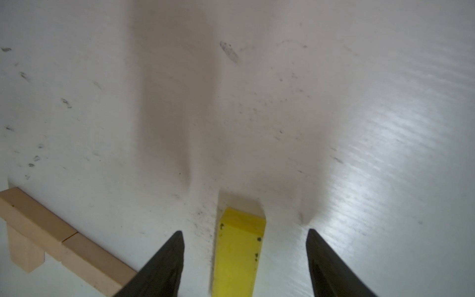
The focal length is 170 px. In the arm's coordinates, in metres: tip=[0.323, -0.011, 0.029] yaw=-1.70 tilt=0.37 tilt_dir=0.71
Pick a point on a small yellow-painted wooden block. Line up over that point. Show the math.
Small yellow-painted wooden block: at (239, 257)
Spot straight below the gripper: (243, 234)
Offset right in the image ≈ -0.003 m
Offset up in the image ≈ -0.017 m
Image right, in the arm's axes = (cos(yaw), sin(yaw)) = (cos(-1.70), sin(-1.70)) = (-0.129, -0.992)
Image up, in the arm's axes = (-sin(yaw), cos(yaw)) = (0.992, -0.129)
Move = offset right × image right + offset up × image up = -0.003 × (-0.129, -0.992) + (-0.017) × (0.992, -0.129) = (-0.016, 0.005) m
Goal = tip + move = (0.323, -0.011) + (-0.016, 0.005) = (0.307, -0.006) m
Distance to move = √((-0.016)² + 0.005²) = 0.017 m
Lined up to begin with (within 0.02 m)? 0.017 < 0.02, so yes
